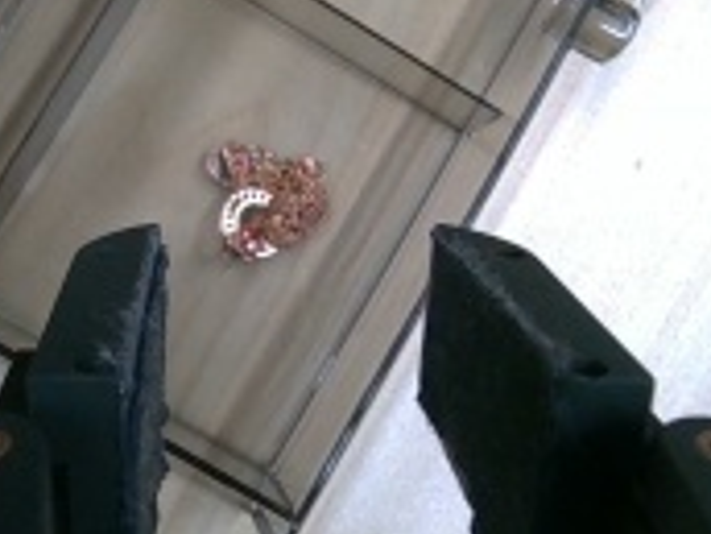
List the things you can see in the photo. Dark gripper jaws, clear-walled compartments, shiny pinkish trinket, pale surface
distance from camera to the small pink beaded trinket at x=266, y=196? 0.160 m.
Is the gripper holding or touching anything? No, the jaws are open and nothing is between them in their grip.
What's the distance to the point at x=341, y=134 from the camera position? 0.166 m.
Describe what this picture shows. Two dark gripper jaws are open above a see-through compartmented container with a wood-like base, where a small shiny pinkish-copper trinket with a pale curved piece lies.
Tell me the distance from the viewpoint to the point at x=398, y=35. 0.168 m.
